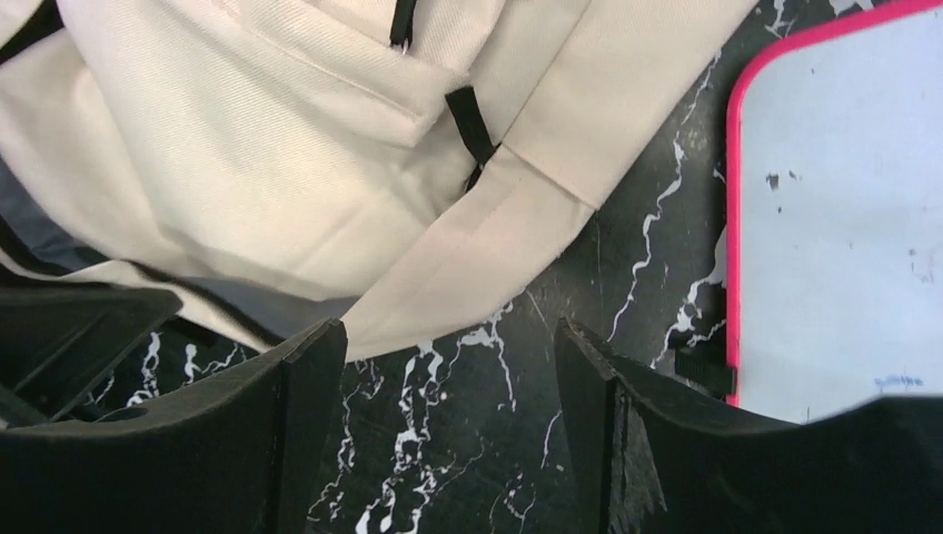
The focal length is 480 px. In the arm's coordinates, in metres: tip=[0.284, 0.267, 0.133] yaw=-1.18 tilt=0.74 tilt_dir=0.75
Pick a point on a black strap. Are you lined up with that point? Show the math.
Black strap: at (459, 99)
Going straight down, the gripper lands at: (495, 287)
Gap right in the image ≈ -0.008 m
Gap up in the image ≈ 0.073 m
Image right, in the arm's axes = (cos(yaw), sin(yaw)) = (cos(-1.18), sin(-1.18)) = (0.381, -0.925)
Image up, in the arm's axes = (-sin(yaw), cos(yaw)) = (0.925, 0.381)
Move = gap right · image right + gap up · image up = -0.008 · (0.381, -0.925) + 0.073 · (0.925, 0.381) = (0.064, 0.035) m
New position = tip + move = (0.284, 0.267) + (0.064, 0.035) = (0.348, 0.302) m
Distance to move = √(0.064² + 0.035²) = 0.073 m
Lined up (within 0.02 m)? 0.073 ≥ 0.02, so no
